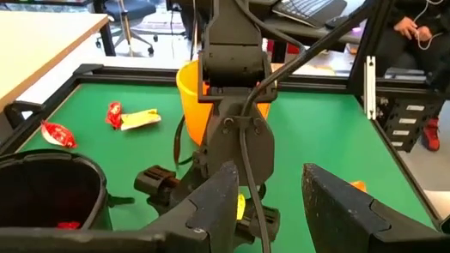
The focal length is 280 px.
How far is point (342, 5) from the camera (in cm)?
113.6
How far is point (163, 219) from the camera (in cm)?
6.4
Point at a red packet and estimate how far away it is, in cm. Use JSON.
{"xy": [57, 135], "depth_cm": 52.6}
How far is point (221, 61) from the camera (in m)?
0.291
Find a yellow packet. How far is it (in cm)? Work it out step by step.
Pixel: (135, 119)
Edge pixels: (122, 122), (159, 115)
Size in the image = √((159 − 122)² + (122 − 115)²) = 38 px
Physical size ≈ 7.4 cm
Depth = focal length × physical size ÷ size in the image = 280 × 7.4 ÷ 38 = 54.5 cm
